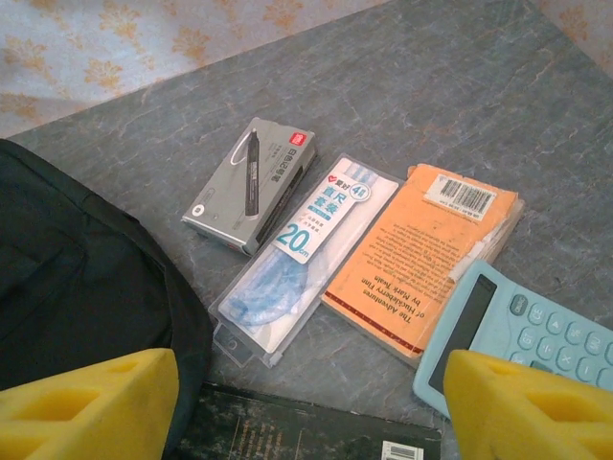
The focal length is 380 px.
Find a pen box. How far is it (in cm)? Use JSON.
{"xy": [251, 185], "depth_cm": 39.3}
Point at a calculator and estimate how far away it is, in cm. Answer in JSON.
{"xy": [517, 335], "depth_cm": 28.0}
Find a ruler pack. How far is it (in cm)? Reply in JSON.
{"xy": [302, 253], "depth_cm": 37.3}
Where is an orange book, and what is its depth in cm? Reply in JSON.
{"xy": [421, 253], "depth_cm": 33.2}
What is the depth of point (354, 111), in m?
0.463
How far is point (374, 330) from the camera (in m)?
0.310
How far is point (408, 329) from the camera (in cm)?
30.3
